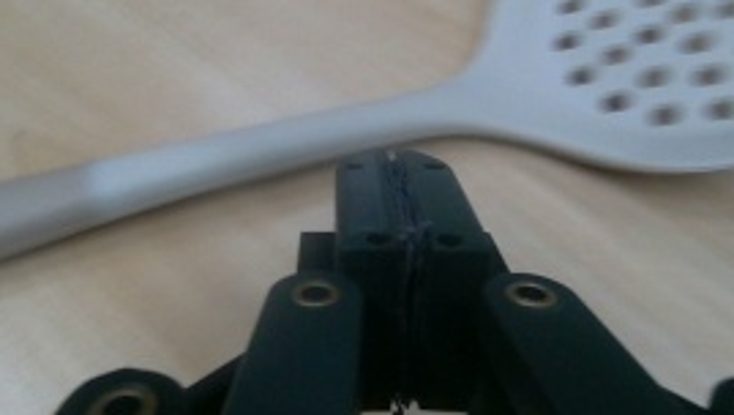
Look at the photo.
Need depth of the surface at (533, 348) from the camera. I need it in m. 0.065 metres
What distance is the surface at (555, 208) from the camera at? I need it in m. 0.162 metres
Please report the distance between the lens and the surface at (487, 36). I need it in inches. 7.3 inches
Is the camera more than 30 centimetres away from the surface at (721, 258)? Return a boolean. False
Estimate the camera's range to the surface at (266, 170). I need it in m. 0.155 metres
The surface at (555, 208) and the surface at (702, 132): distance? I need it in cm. 4.1 centimetres
